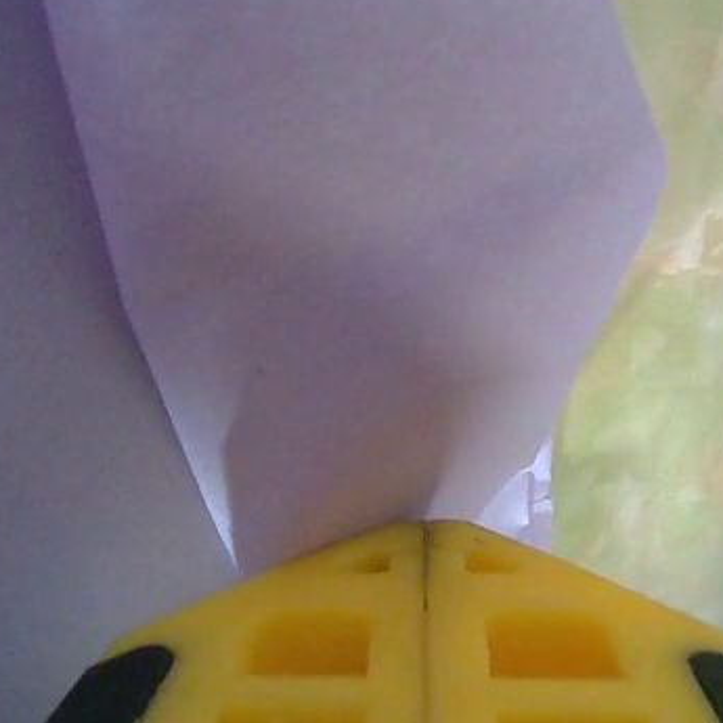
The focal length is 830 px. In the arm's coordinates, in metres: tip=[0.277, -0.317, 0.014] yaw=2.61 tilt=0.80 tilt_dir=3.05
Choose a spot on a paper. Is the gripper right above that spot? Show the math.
Paper: pixel (367, 130)
Going straight down, the gripper lands at: (426, 512)
Gap right in the image ≈ -0.011 m
Gap up in the image ≈ 0.044 m
Image right, in the arm's axes = (cos(yaw), sin(yaw)) = (cos(2.61), sin(2.61)) = (-0.862, 0.507)
Image up, in the arm's axes = (-sin(yaw), cos(yaw)) = (-0.507, -0.862)
Move = gap right × image right + gap up × image up = -0.011 × (-0.862, 0.507) + 0.044 × (-0.507, -0.862) = (-0.013, -0.044) m
New position = tip + move = (0.277, -0.317) + (-0.013, -0.044) = (0.264, -0.361) m
Distance to move = √((-0.013)² + (-0.044)²) = 0.046 m
Lined up (within 0.02 m)? 0.046 ≥ 0.02, so no
